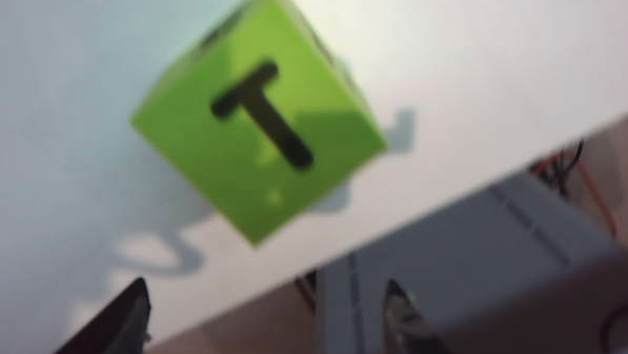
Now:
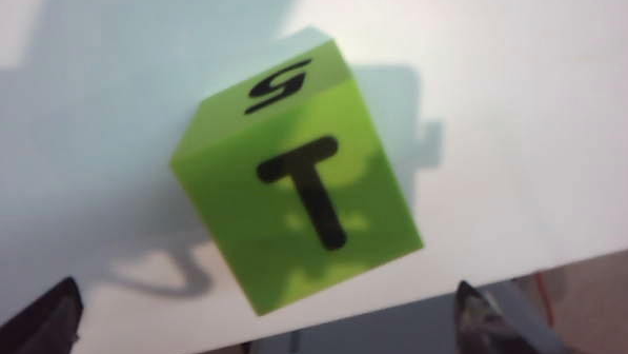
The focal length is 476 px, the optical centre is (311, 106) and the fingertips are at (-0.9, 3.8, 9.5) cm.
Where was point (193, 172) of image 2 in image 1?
[153, 125]
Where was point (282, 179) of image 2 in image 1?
[236, 112]
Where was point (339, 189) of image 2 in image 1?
[292, 109]
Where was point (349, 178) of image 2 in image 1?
[299, 96]
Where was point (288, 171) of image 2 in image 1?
[239, 102]
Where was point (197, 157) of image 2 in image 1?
[153, 110]
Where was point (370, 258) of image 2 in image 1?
[340, 167]
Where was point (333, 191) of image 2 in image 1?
[288, 113]
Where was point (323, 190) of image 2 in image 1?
[278, 114]
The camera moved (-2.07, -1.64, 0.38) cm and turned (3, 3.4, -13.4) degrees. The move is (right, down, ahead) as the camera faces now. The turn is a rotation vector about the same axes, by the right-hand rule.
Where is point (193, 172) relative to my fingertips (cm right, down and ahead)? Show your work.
In image 1: (153, 125)
Lens distortion: small
Corrected for the turn = (153, 125) rotated by (-3, -3.4, 13.4) degrees = (118, 109)
Parallax in x = 118 - 193 = -75 px
Pixels from centre = 118 - 311 = -193 px
Depth = (focal length · move right - pixels from centre · move ahead) / parallax = (476 · (-2.07) - (-193) · 0.38) / (-75) = (-985.32 - (-73.34)) / (-75) = -911.98 / (-75) = 12.2 cm
Right of the camera = (x - centre x) · depth / focal length = (193 - 311) · 12.2 / 476 = -3.0 cm
Down from the camera = (y - centre y) · depth / focal length = (172 - 106) · 12.2 / 476 = 1.7 cm
Offset = (right, down, depth) - fingertips = (-3.0, 1.7, 12.2) - (-0.9, 3.8, 9.5) = (-2.1, -2.1, 2.7) cm
Between the fingers? no
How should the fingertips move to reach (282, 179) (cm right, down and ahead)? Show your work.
In image 1: (236, 112)
Lens distortion: small
Corrected for the turn = (236, 112) rotated by (-3, -3.4, 13.4) degrees = (205, 116)
Parallax in x = 205 - 282 = -77 px
Pixels from centre = 205 - 311 = -106 px
Depth = (focal length · move right - pixels from centre · move ahead) / parallax = (476 · (-2.07) - (-106) · 0.38) / (-77) = (-985.32 - (-40.28)) / (-77) = -945.04 / (-77) = 12.3 cm
Right of the camera = (x - centre x) · depth / focal length = (282 - 311) · 12.3 / 476 = -0.7 cm
Down from the camera = (y - centre y) · depth / focal length = (179 - 106) · 12.3 / 476 = 1.9 cm
Offset = (right, down, depth) - fingertips = (-0.7, 1.9, 12.3) - (-0.9, 3.8, 9.5) = (0.2, -1.9, 2.8) cm
Between the fingers? no
